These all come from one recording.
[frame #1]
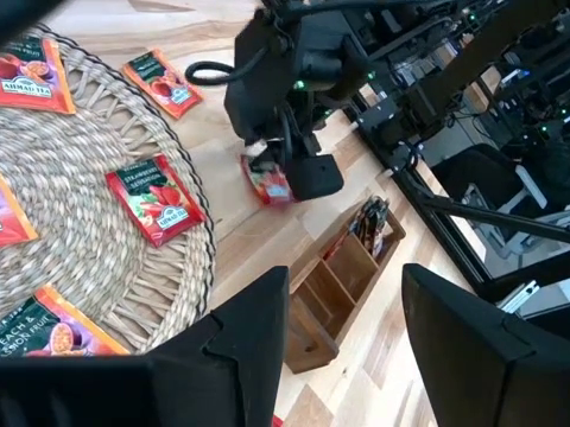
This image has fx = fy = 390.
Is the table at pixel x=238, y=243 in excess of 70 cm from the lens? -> No.
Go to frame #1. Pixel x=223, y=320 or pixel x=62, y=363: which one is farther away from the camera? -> Pixel x=223, y=320.
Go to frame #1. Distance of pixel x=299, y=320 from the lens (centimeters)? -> About 34 cm.
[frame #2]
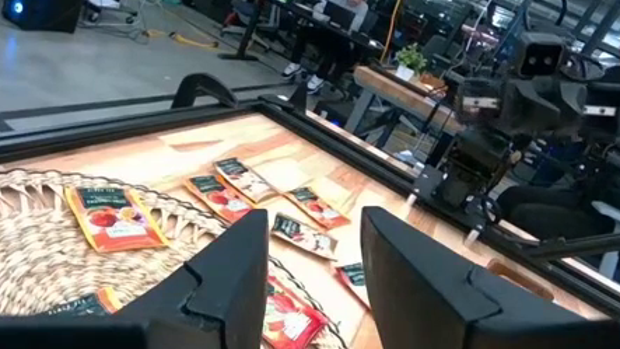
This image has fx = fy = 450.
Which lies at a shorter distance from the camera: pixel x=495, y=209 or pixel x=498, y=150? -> Pixel x=498, y=150.
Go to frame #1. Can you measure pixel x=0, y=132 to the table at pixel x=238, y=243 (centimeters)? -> About 21 cm.
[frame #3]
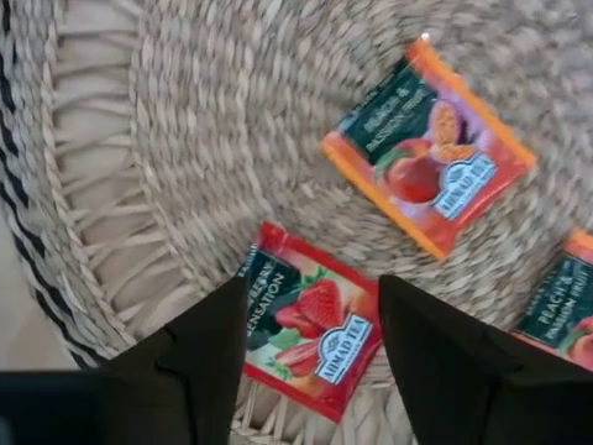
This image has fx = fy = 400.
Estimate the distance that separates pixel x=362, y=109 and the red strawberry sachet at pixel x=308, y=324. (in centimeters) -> About 9 cm.
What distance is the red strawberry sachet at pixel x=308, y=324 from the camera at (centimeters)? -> About 17 cm.
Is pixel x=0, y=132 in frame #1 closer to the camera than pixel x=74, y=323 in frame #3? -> No.
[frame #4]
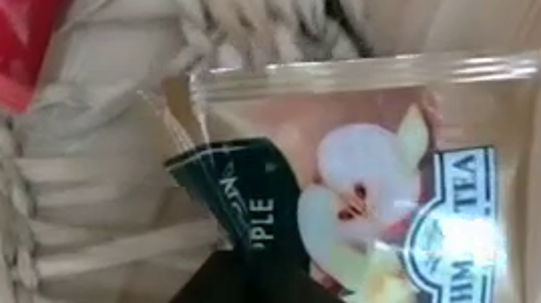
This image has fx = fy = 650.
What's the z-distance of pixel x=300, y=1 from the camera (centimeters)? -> About 11 cm.
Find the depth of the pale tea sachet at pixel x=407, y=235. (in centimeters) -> About 11 cm.
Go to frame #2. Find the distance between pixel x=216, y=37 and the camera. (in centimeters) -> About 411 cm.
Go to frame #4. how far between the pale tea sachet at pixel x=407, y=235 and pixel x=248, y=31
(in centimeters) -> About 4 cm.
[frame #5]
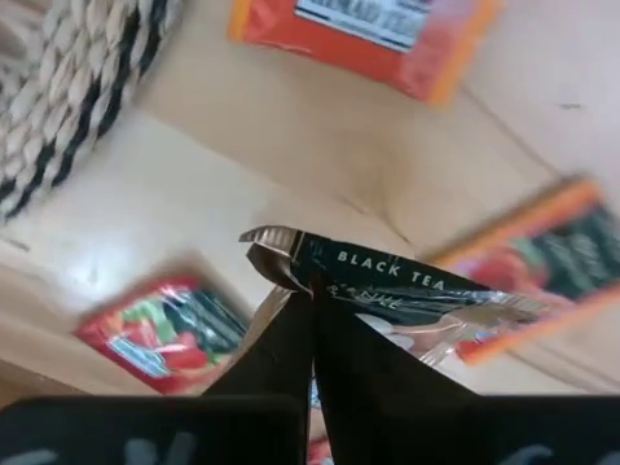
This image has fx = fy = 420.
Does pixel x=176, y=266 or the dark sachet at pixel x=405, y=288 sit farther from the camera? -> Pixel x=176, y=266.
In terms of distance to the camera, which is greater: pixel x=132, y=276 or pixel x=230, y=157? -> Pixel x=132, y=276.
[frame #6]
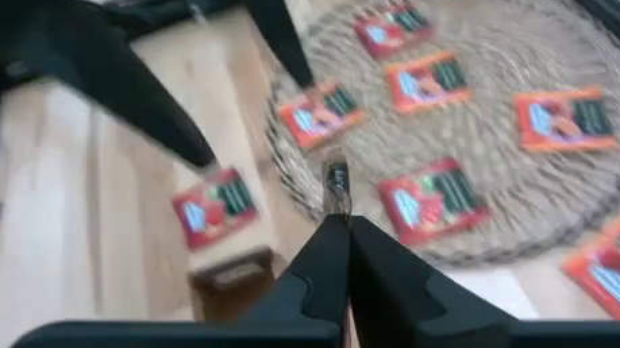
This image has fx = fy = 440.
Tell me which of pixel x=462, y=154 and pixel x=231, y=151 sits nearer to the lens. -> Pixel x=462, y=154.
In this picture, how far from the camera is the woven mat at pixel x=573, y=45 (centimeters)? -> About 45 cm.
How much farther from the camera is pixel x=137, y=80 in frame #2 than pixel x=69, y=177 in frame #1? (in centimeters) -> 269 cm.
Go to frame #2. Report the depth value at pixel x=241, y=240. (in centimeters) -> About 9 cm.
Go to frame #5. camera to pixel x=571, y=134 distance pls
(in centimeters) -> About 13 cm.
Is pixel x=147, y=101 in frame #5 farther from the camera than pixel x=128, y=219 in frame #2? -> No.
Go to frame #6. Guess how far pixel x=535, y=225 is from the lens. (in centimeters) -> About 37 cm.
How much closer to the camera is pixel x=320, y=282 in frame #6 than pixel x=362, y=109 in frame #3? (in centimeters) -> 10 cm.
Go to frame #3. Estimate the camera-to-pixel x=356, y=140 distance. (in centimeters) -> About 17 cm.
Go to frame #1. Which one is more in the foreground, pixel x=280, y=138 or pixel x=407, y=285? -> Pixel x=407, y=285.
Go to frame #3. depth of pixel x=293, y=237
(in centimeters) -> About 17 cm.
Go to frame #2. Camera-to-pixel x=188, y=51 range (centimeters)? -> About 390 cm.
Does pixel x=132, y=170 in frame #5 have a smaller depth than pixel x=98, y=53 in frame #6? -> No.
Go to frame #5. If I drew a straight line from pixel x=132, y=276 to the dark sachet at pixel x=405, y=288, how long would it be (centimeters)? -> About 11 cm.
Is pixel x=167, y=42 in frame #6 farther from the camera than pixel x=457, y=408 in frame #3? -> Yes.
